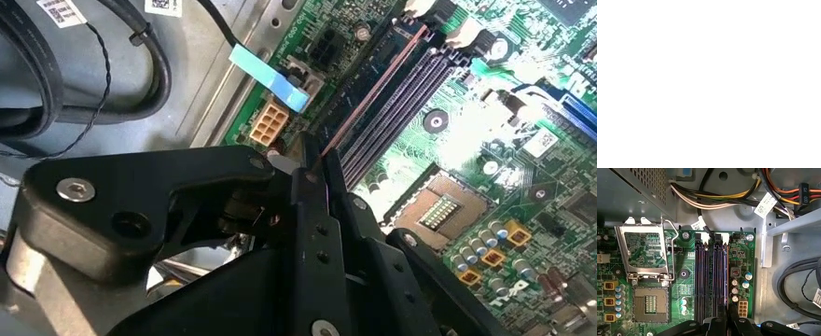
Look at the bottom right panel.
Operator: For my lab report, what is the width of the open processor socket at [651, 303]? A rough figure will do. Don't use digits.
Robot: Four centimetres
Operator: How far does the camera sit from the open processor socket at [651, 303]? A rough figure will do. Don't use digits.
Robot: Eighteen centimetres
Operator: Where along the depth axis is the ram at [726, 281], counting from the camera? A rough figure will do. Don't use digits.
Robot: Seventeen centimetres
